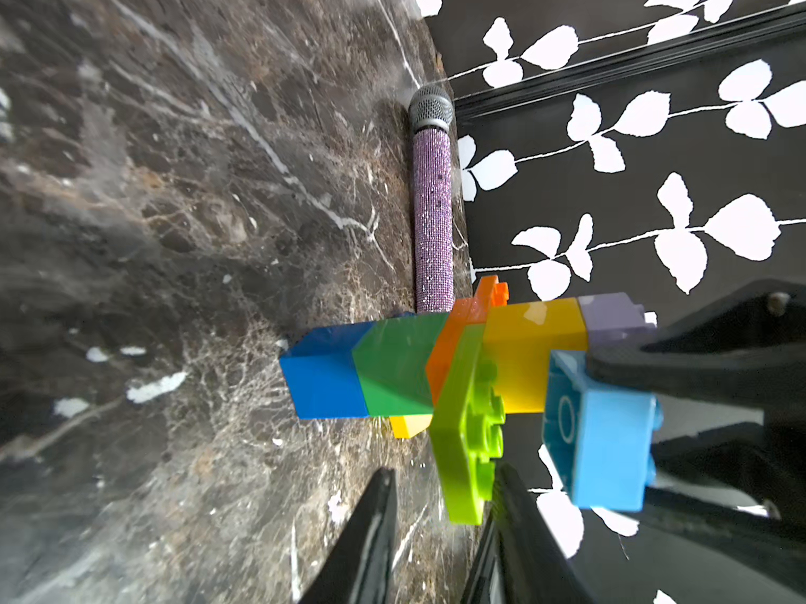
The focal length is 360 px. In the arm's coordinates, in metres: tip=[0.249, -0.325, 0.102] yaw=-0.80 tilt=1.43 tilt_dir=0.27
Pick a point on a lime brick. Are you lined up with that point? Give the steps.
Lime brick: at (465, 431)
Going straight down, the gripper lands at: (180, 490)
Gap right in the picture ≈ 0.006 m
Gap up in the picture ≈ 0.012 m
Picture right, in the arm's axes = (cos(yaw), sin(yaw)) = (cos(-0.80), sin(-0.80)) = (0.697, -0.717)
Picture up, in the arm's axes = (-sin(yaw), cos(yaw)) = (0.717, 0.697)
Move = gap right * picture right + gap up * picture up = 0.006 * (0.697, -0.717) + 0.012 * (0.717, 0.697) = (0.013, 0.004) m
New position = tip + move = (0.249, -0.325) + (0.013, 0.004) = (0.262, -0.321) m
Distance to move = sqrt(0.013^2 + 0.004^2) = 0.014 m
Lined up (within 0.02 m)? 0.014 < 0.02, so yes
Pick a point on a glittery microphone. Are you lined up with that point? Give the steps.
Glittery microphone: at (434, 218)
Going straight down, the gripper lands at: (180, 490)
Gap right in the picture ≈ 0.149 m
Gap up in the picture ≈ 0.232 m
Picture right, in the arm's axes = (cos(yaw), sin(yaw)) = (cos(-0.80), sin(-0.80)) = (0.697, -0.717)
Picture up, in the arm's axes = (-sin(yaw), cos(yaw)) = (0.717, 0.697)
Move = gap right * picture right + gap up * picture up = 0.149 * (0.697, -0.717) + 0.232 * (0.717, 0.697) = (0.270, 0.055) m
New position = tip + move = (0.249, -0.325) + (0.270, 0.055) = (0.519, -0.270) m
Distance to move = sqrt(0.270^2 + 0.055^2) = 0.276 m
Lined up (within 0.02 m)? 0.276 >= 0.02, so no
